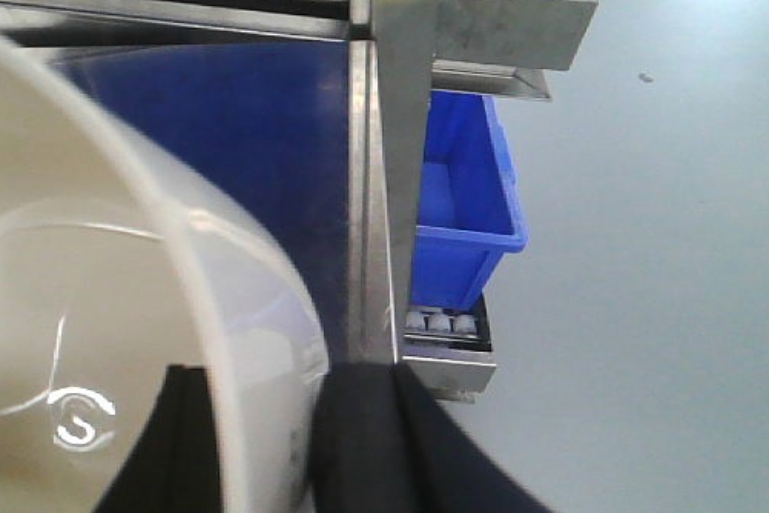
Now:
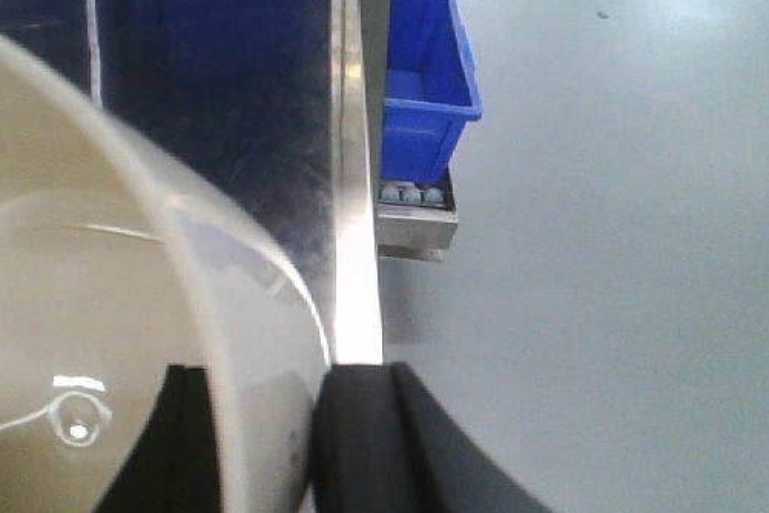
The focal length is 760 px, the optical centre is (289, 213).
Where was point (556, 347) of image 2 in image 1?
[607, 504]
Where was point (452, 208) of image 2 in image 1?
[487, 345]
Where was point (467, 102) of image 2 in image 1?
[507, 229]
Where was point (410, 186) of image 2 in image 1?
[438, 312]
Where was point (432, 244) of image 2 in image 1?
[464, 387]
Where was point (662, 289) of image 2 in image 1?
[727, 430]
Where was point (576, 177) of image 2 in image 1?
[623, 283]
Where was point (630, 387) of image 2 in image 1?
out of view
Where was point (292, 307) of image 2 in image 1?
moved
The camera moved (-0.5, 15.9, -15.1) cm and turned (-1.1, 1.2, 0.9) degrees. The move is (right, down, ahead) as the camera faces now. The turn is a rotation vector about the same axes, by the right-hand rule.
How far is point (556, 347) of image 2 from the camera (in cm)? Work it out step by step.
Match in image 1: (607, 504)
Lens distortion: small
Corrected for the turn = (607, 504) rotated by (1.1, -1.2, -0.9) degrees = (591, 480)
Shift in y = 480 - 347 = 133 px
Pixels from centre = 480 - 213 = 267 px
Depth = (focal length * move down - pixels from centre * move ahead) / shift = (760 * 15.9 - 267 * (-15.1)) / 133 = (12084 - (-4031.7)) / 133 = 16115.7 / 133 = 121.2 cm
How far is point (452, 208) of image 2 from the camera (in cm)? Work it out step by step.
Match in image 1: (487, 345)
Lens distortion: small
Corrected for the turn = (487, 345) rotated by (1.1, -1.2, -0.9) degrees = (471, 326)
Shift in y = 326 - 208 = 118 px
Pixels from centre = 326 - 213 = 113 px
Depth = (focal length * move down - pixels from centre * move ahead) / shift = (760 * 15.9 - 113 * (-15.1)) / 118 = (12084 - (-1706.3)) / 118 = 13790.3 / 118 = 116.9 cm
